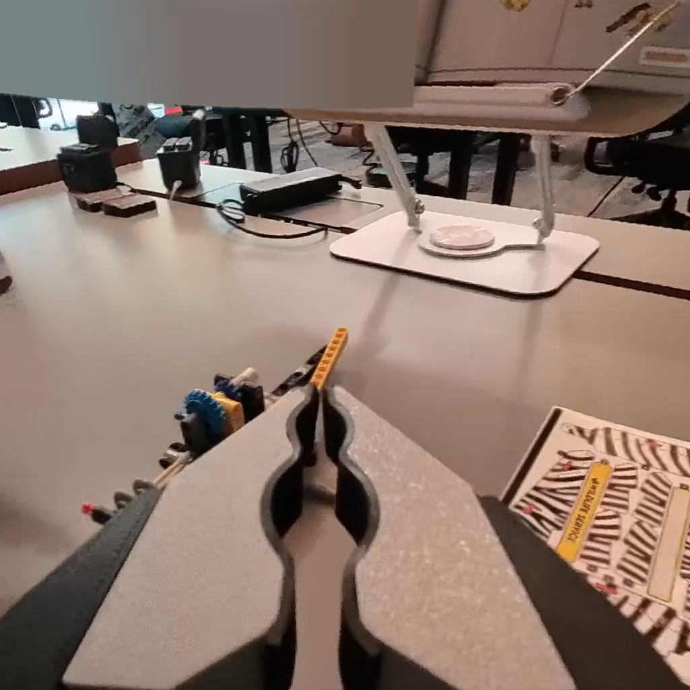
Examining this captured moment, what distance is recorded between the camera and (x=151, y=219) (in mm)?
696

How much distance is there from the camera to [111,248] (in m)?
0.608

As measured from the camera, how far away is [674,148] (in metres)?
2.089

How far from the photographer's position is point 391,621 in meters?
0.067

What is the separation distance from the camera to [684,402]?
32.4cm

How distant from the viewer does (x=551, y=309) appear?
439 mm

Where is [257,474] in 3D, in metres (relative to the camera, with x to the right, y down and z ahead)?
(-0.016, 0.024, 0.096)

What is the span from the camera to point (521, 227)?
0.596m

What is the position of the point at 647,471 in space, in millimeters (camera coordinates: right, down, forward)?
(151, 66, 271)

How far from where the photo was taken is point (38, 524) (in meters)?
0.246

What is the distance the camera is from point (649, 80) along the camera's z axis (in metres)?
0.365

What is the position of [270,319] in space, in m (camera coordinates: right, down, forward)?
(-0.060, -0.015, 0.440)
